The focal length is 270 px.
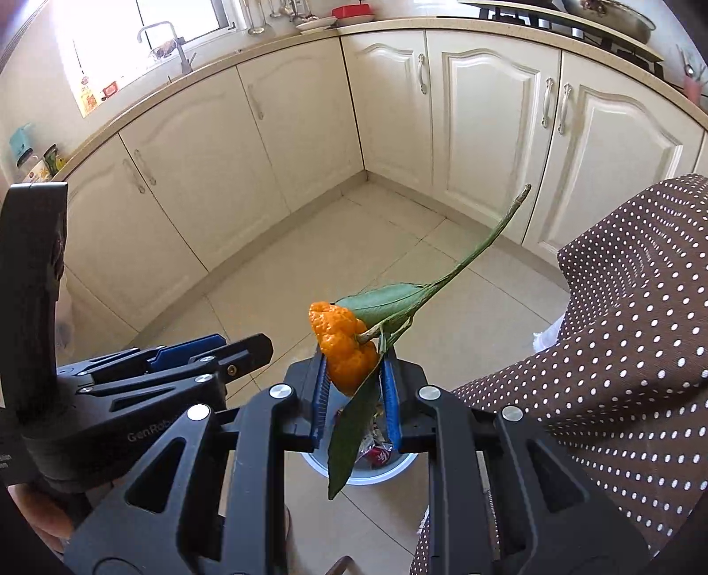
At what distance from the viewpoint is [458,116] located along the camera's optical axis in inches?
27.35

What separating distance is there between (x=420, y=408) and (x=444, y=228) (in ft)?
3.440

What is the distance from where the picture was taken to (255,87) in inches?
27.91

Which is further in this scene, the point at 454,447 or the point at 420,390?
the point at 420,390

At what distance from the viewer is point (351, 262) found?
100.5 centimetres

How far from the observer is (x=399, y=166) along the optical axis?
1065mm

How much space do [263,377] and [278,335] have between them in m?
0.152

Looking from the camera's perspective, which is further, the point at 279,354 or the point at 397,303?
the point at 279,354

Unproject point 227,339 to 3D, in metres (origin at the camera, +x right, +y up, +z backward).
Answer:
(-0.454, -0.238, -0.872)

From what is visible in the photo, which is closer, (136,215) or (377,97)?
(136,215)

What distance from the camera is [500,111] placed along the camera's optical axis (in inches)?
22.58

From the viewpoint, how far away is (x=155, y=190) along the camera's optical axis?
675 mm

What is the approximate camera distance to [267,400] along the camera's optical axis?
7.1cm

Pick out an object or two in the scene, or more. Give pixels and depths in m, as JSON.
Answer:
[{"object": "leafy orange peel", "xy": [344, 349], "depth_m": 0.101}]

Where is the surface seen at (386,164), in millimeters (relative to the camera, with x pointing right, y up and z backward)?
(135, 469, -1122)

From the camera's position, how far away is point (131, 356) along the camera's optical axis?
0.375 feet

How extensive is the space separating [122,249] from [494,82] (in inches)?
48.79

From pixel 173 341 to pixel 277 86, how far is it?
103.4 centimetres
